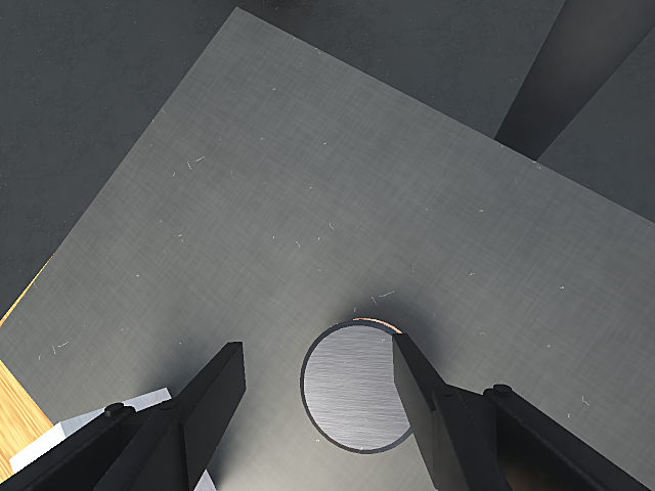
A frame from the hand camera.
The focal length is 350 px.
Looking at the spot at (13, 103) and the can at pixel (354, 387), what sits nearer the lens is the can at pixel (354, 387).
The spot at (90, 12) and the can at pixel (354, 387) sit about 68.6 inches from each other.
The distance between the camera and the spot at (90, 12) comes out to 52.7 inches.
